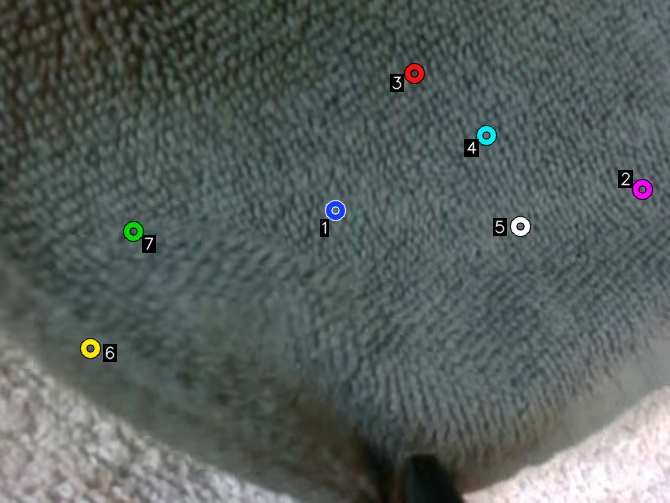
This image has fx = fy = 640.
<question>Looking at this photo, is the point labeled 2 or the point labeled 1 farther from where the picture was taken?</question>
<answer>the point labeled 2</answer>
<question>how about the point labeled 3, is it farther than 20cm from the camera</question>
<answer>no</answer>
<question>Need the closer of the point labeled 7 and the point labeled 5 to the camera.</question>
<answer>the point labeled 7</answer>
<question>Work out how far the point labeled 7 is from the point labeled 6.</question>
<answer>1.9cm</answer>
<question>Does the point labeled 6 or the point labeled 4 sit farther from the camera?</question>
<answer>the point labeled 4</answer>
